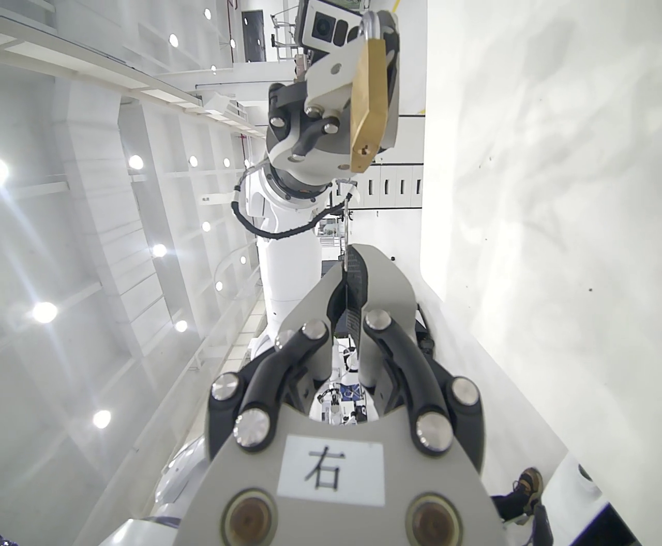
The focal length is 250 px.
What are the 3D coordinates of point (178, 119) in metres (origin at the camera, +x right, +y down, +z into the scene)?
(-3.003, -2.669, 4.494)

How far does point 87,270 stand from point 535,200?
4.411 meters

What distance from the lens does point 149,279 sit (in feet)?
12.253

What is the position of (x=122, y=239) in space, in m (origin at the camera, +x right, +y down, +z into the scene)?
(-3.043, -0.269, 3.317)

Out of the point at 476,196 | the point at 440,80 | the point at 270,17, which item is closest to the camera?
the point at 476,196

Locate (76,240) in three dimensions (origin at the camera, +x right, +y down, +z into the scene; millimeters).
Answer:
(-3289, -223, 2846)

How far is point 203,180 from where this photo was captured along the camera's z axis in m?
5.182

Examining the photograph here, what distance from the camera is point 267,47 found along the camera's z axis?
18.963 feet

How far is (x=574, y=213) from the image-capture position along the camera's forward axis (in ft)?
0.639

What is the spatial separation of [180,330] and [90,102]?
11.921 feet

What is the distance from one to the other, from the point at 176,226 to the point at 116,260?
4.352 feet

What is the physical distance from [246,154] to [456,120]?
746.6cm

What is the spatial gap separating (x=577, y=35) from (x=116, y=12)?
5.273 m

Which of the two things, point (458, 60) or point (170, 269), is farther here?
point (170, 269)

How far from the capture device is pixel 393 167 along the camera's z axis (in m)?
2.093

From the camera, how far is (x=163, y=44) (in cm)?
380.2

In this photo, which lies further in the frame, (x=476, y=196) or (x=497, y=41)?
(x=476, y=196)

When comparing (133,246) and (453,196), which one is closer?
(453,196)

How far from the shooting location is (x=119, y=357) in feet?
10.939

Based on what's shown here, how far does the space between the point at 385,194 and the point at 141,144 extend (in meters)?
4.137

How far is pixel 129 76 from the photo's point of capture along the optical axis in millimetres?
2894

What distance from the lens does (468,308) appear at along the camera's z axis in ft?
1.260

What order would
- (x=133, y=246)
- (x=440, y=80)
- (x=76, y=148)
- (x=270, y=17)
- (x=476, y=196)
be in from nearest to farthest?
(x=476, y=196) < (x=440, y=80) < (x=76, y=148) < (x=133, y=246) < (x=270, y=17)
